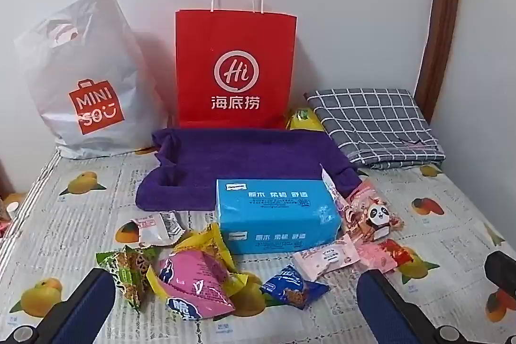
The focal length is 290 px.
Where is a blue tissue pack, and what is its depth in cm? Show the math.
Location: (275, 215)
Endpoints: (216, 216), (340, 216)
Span in pixels = 340 - 216 = 124 px
True span ≈ 15.6 cm
Distance from the camera = focal length * true span / span in pixels = 290 * 15.6 / 124 = 36.5 cm
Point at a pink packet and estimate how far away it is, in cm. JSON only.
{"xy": [194, 281], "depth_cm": 25.9}
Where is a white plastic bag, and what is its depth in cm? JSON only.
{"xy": [85, 82], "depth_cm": 44.2}
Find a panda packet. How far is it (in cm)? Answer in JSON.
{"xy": [377, 217], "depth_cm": 38.1}
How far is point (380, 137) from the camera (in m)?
0.608
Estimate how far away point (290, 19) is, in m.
0.474
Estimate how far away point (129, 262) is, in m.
0.282
